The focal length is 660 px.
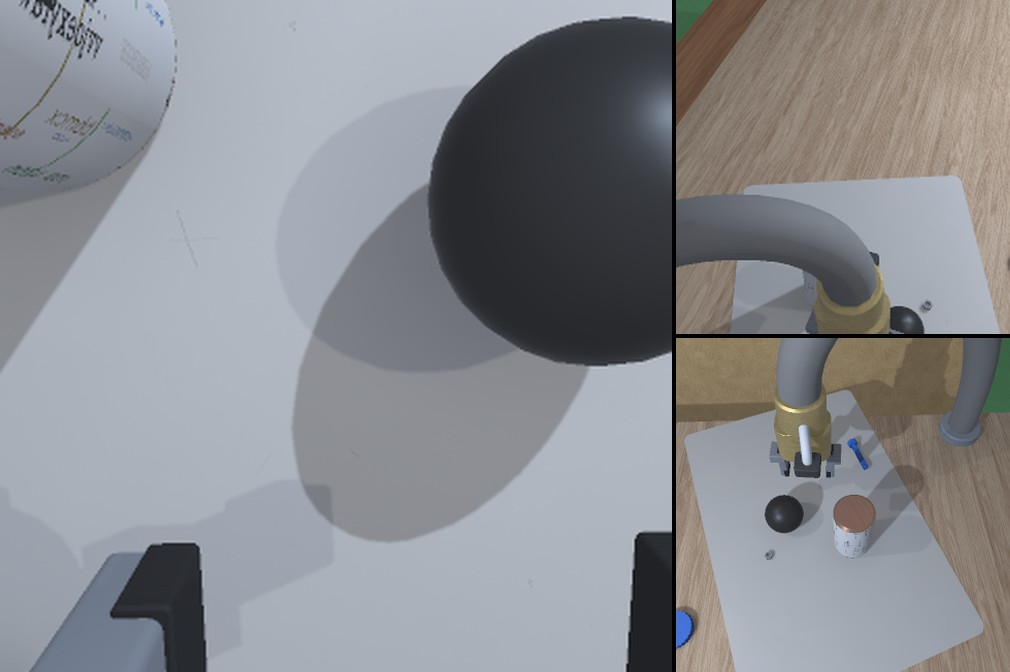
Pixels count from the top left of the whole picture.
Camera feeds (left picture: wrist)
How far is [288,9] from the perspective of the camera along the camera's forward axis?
162 millimetres

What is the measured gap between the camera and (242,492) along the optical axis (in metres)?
0.182

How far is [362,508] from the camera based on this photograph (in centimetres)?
18.3

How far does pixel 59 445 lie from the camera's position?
17.9cm

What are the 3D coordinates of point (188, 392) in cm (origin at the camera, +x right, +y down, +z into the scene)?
(-3.9, 1.5, 17.7)

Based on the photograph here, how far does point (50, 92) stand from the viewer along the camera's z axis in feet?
0.346

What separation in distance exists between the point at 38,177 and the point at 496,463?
0.132 meters

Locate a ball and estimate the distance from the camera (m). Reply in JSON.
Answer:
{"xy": [610, 192], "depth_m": 0.103}

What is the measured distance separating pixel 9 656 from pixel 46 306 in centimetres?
9.9

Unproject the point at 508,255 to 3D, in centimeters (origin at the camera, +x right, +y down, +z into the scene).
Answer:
(3.0, -1.4, 11.5)

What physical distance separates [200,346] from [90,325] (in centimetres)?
2.9

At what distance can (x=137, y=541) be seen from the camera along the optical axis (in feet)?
0.602

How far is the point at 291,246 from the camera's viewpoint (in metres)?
0.171

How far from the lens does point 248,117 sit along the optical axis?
166mm

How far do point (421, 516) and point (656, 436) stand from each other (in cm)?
6.9
